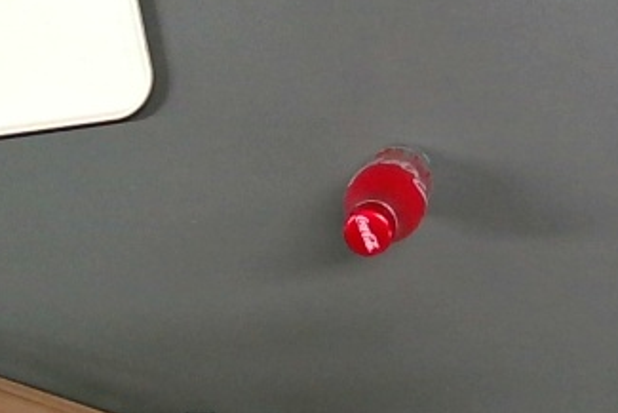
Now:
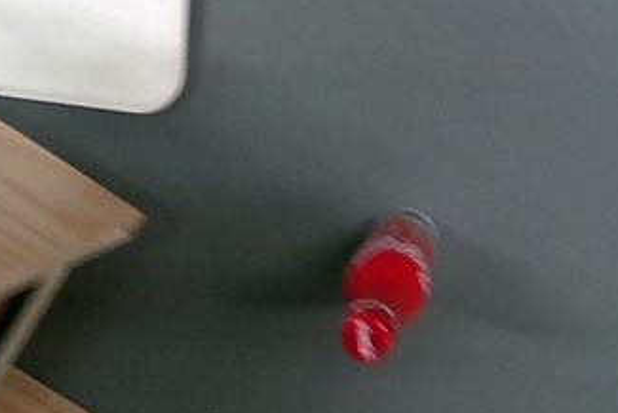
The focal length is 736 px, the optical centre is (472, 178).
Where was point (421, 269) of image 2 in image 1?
[415, 176]
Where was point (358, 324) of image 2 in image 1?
[359, 221]
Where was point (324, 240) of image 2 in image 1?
[325, 195]
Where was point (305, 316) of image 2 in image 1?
[326, 275]
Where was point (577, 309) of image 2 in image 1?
[584, 198]
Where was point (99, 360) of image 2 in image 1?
[144, 369]
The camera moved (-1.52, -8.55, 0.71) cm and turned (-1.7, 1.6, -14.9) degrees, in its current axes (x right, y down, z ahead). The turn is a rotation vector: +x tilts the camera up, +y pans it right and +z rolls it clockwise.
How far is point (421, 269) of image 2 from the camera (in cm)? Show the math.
Same point in image 1: (415, 176)
Lens distortion: small
Corrected for the turn = (415, 176) rotated by (1.7, -1.6, 14.9) degrees = (400, 137)
Parallax in y = 137 - 269 = -132 px
Pixels from centre = 137 - 178 = -41 px
Depth = (focal length × move down - pixels from centre × move ahead) / parallax = (736 × (-8.55) - (-41) × 0.71) / (-132) = (-6292.8 - (-29.11)) / (-132) = -6263.69 / (-132) = 47.5 cm
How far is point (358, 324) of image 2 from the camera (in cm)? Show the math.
Same point in image 1: (359, 221)
Lens distortion: small
Corrected for the turn = (359, 221) rotated by (1.7, -1.6, 14.9) degrees = (334, 166)
Parallax in y = 166 - 324 = -158 px
Pixels from centre = 166 - 178 = -12 px
Depth = (focal length × move down - pixels from centre × move ahead) / parallax = (736 × (-8.55) - (-12) × 0.71) / (-158) = (-6292.8 - (-8.52)) / (-158) = -6284.28 / (-158) = 39.8 cm
